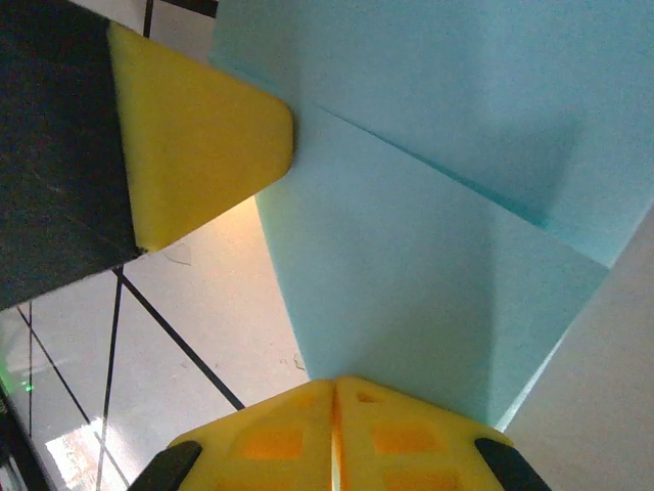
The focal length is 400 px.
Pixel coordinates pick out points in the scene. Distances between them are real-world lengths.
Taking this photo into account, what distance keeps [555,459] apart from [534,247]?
3.6 centimetres

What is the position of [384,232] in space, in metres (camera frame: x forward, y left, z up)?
(0.081, -0.012, 0.003)

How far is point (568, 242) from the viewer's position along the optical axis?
0.061m

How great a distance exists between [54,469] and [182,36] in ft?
0.945

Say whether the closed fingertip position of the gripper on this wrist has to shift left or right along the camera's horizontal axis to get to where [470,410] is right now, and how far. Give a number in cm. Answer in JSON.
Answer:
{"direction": "right", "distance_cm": 2.5}

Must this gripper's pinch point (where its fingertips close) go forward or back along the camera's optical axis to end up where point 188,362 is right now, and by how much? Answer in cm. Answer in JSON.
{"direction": "forward", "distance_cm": 4.2}

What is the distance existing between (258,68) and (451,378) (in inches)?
3.17

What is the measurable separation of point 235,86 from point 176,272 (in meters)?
0.077

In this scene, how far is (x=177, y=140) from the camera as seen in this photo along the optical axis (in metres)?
0.065

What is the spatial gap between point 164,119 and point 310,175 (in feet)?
0.116

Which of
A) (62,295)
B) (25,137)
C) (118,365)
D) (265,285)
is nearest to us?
(25,137)

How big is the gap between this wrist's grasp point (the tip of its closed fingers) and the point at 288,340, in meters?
0.019

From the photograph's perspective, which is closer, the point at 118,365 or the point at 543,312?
the point at 543,312

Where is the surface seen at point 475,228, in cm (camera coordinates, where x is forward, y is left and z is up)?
(6.9, -2.6, 0.4)

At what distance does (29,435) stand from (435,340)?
13.46 inches

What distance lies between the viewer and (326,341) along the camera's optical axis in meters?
0.094

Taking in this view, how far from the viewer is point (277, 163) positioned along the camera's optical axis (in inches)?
3.44

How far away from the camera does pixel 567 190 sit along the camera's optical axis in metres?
0.060

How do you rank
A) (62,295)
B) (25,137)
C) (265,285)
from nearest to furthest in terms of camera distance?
(25,137) < (265,285) < (62,295)

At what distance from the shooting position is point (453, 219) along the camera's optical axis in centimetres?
7.2

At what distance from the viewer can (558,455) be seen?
0.066 meters

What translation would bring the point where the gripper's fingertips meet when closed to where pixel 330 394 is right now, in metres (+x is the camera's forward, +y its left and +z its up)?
(-0.012, 0.001, 0.006)

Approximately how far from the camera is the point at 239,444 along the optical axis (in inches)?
2.58

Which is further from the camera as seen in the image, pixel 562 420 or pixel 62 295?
pixel 62 295

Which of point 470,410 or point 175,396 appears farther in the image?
point 175,396

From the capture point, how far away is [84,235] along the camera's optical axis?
0.060 meters

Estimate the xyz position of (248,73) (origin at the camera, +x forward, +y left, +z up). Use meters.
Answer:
(0.097, 0.019, 0.043)
